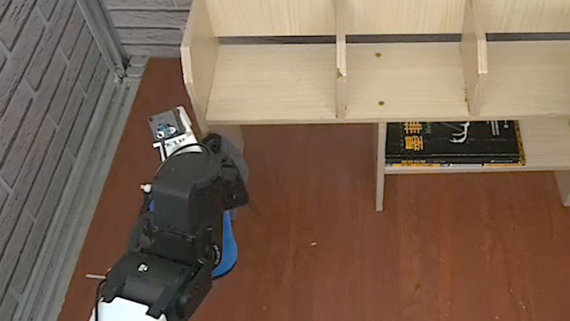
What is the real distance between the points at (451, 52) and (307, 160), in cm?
34.9
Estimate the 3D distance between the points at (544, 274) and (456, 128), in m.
0.271
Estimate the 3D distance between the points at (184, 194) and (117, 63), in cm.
80.0
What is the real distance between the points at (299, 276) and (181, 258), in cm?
38.4
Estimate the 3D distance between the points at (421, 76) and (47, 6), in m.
0.654
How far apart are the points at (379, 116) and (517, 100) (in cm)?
19.8
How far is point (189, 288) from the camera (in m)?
0.568
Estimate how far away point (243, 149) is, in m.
1.089
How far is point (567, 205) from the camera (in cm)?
101.6
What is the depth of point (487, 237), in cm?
97.7
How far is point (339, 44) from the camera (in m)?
0.757
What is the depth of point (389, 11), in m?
0.847
